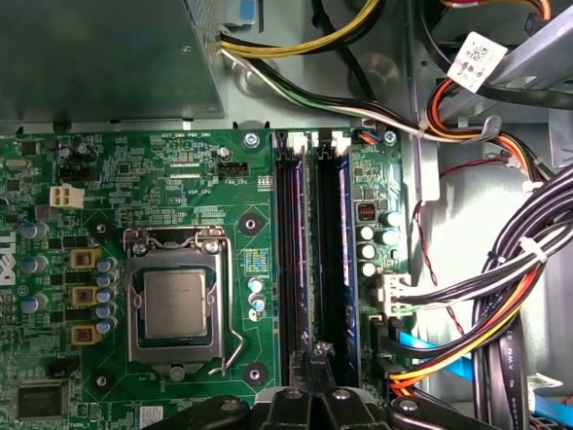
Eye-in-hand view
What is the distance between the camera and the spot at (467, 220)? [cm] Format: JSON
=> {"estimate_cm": 21.7}
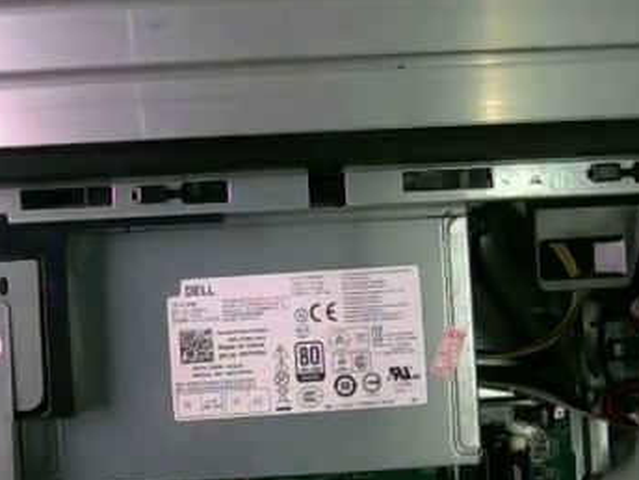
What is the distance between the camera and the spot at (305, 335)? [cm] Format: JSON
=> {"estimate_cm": 22.4}
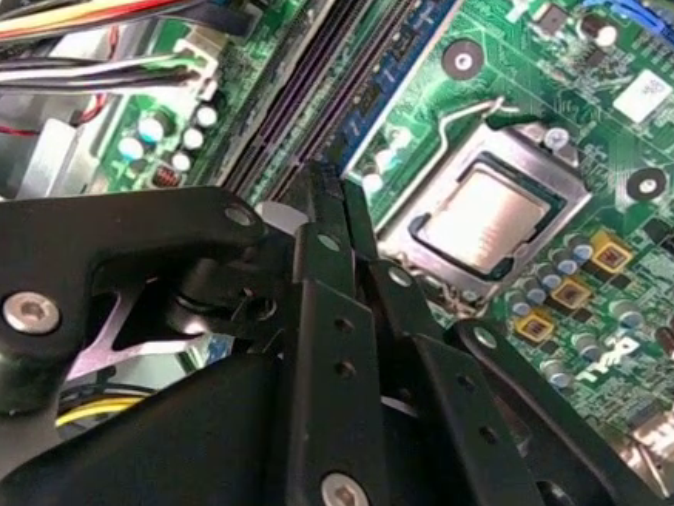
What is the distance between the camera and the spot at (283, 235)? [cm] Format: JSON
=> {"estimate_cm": 13.5}
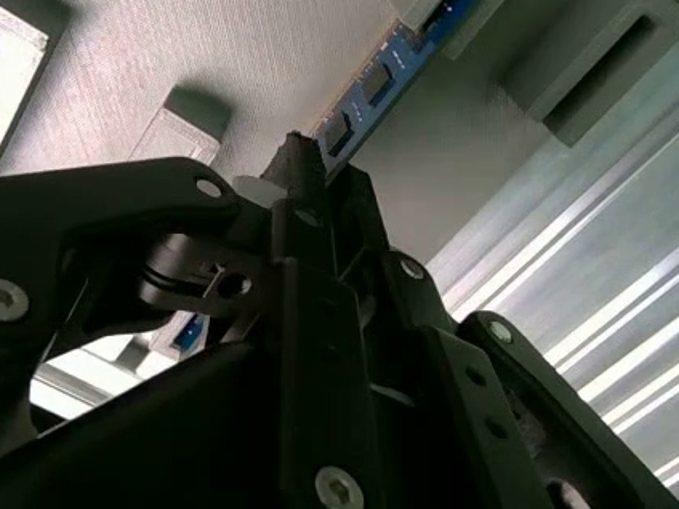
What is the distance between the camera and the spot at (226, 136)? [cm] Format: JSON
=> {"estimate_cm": 16.7}
